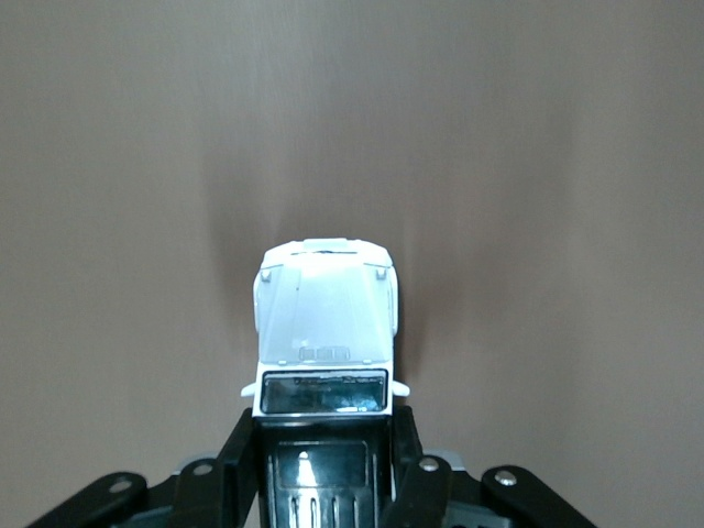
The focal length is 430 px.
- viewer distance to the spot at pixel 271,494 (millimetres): 130
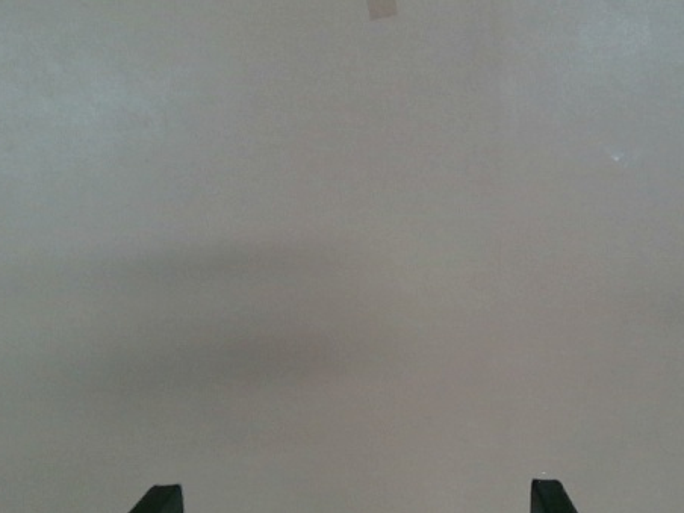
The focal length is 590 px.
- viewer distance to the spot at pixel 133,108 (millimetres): 528
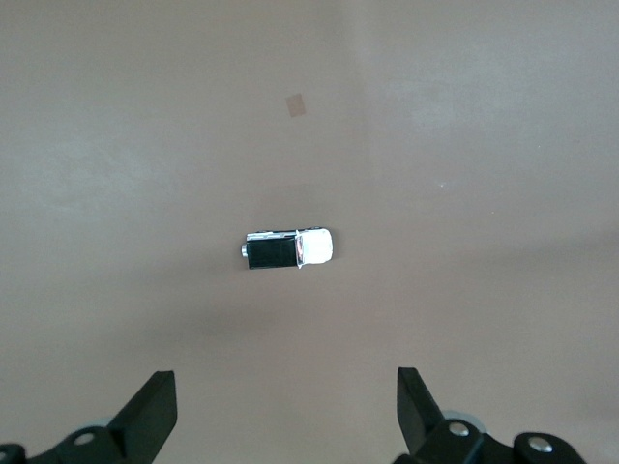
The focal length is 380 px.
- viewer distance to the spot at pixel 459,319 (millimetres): 586
